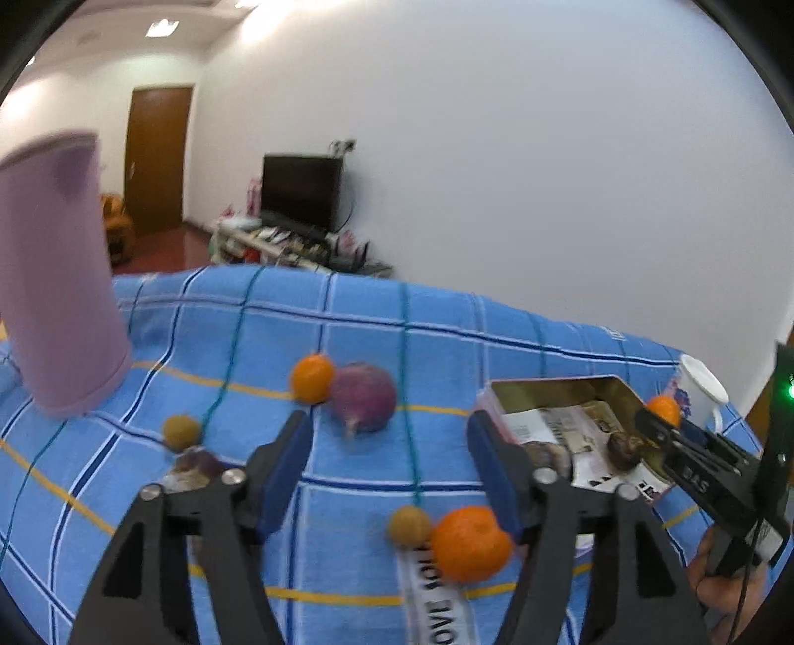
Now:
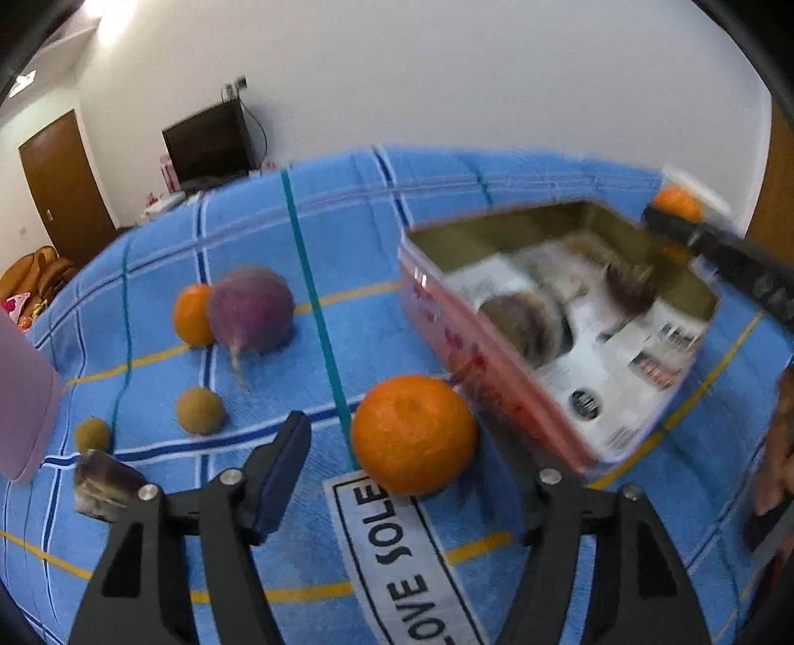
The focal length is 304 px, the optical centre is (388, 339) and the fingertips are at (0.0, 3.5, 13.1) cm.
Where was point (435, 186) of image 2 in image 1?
[509, 342]
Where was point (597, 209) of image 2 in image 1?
[619, 385]
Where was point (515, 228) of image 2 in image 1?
[556, 392]
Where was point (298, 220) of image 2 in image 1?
[407, 335]
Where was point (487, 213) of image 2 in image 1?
[540, 376]
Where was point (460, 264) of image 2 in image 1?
[514, 410]
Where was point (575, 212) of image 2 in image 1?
[602, 386]
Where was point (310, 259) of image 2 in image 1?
[407, 370]
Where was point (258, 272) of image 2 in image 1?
[380, 373]
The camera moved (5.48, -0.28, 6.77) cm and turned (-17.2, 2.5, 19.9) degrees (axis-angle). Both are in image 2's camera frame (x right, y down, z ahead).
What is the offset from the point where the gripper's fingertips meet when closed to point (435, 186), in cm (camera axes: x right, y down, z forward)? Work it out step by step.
Match in image 1: (509, 342)
Lens distortion: too large to triangulate
Estimated depth ≈ 22.0 cm
Right of the camera ≈ 3.8 cm
Down from the camera ≈ -12.3 cm
From the fingertips = (right, down, depth) − fingertips = (3.8, -12.3, 22.0) − (0.0, 3.5, 13.1) = (3.8, -15.8, 8.9) cm
Between the fingers? no
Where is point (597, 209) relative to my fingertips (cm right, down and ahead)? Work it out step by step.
Match in image 1: (619, 385)
Lens distortion: too large to triangulate
Estimated depth ≈ 20.4 cm
Right of the camera ≈ 18.6 cm
Down from the camera ≈ -11.6 cm
From the fingertips = (right, down, depth) − fingertips = (18.6, -11.6, 20.4) − (0.0, 3.5, 13.1) = (18.6, -15.1, 7.3) cm
Between the fingers? no
